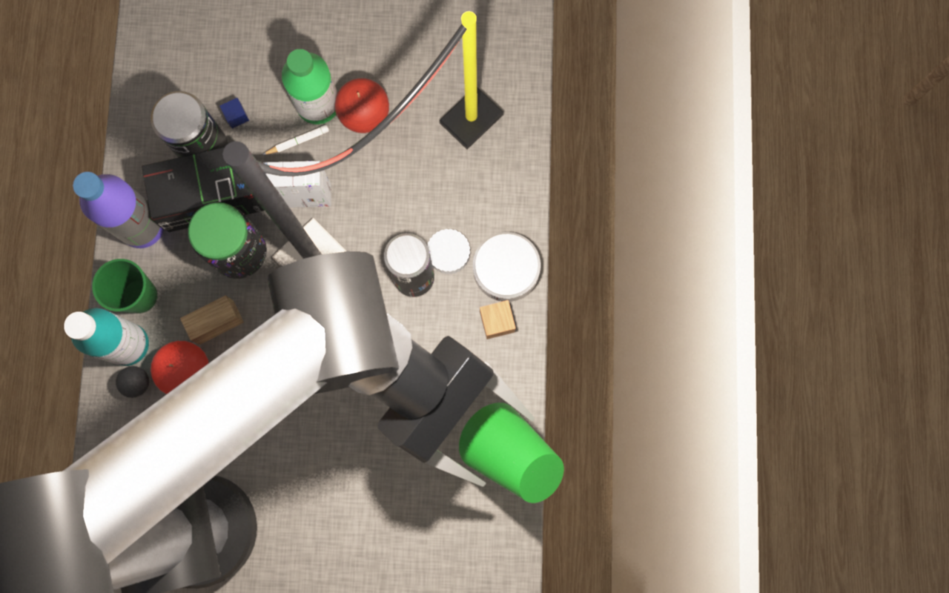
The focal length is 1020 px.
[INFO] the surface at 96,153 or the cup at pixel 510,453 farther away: the surface at 96,153
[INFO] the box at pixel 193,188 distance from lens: 1.3 metres
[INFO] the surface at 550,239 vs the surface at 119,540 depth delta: 1.5 metres
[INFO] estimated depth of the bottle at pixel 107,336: 1.2 metres
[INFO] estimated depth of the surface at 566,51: 2.3 metres
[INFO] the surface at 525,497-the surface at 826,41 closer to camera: the surface at 525,497
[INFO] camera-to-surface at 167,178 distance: 1.3 metres
